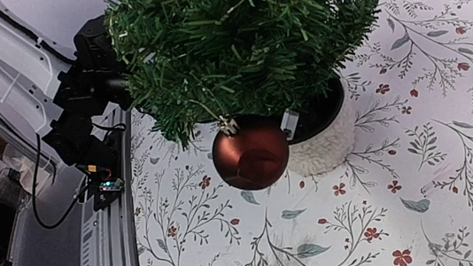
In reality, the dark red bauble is 5 centimeters wide.
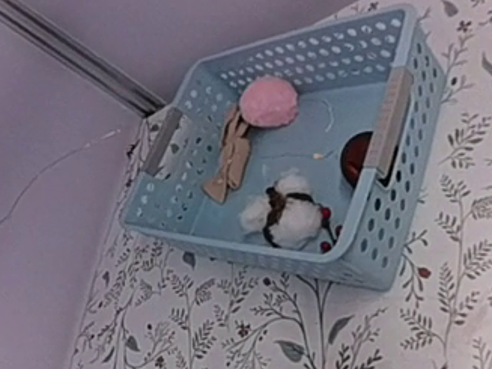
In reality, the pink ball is 6 centimeters wide.
